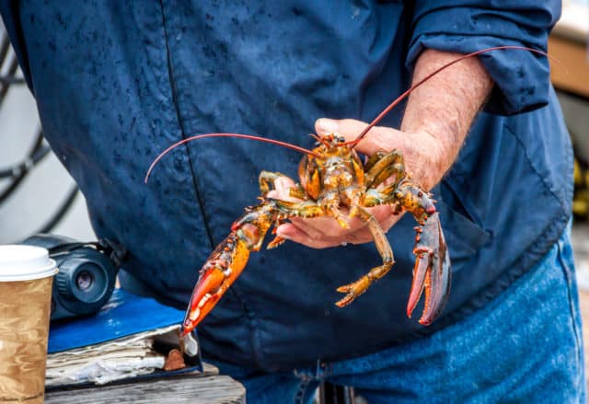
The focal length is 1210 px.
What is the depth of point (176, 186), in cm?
124.0
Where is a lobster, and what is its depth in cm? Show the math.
Location: (328, 198)
Edge pixels: (203, 264), (546, 54)
Size in pixels = √((546 - 203)² + (264 - 54)²) = 402 px
Real size ≈ 36.0 cm
Distance from the camera = focal length × real size / size in pixels = 1210 × 36.0 / 402 = 108.4 cm
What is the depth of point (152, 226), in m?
1.29
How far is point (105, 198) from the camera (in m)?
1.32
